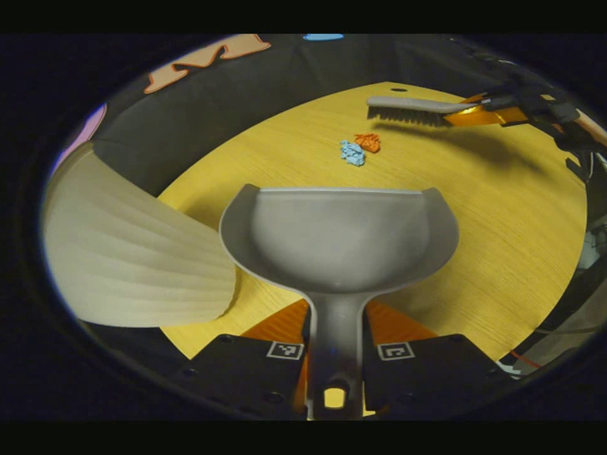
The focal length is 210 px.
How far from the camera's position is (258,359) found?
58mm

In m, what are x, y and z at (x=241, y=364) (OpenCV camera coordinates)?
(-0.025, 0.054, 0.054)

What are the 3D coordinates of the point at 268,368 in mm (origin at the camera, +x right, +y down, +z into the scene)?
(-15, 55, 53)

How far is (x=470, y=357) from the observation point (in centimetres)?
3.9

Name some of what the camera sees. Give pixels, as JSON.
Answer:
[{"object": "white ribbed garbage bin", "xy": [126, 253]}, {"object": "grey dustpan", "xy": [337, 236]}, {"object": "broom", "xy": [410, 109]}, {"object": "wooden desktop", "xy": [493, 228]}]

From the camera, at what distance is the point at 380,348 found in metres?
0.06

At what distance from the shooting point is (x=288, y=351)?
0.212 feet

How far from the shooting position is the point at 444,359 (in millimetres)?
44

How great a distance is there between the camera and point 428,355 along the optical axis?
0.05m

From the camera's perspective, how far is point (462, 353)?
4.3cm

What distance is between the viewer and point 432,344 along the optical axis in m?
0.05
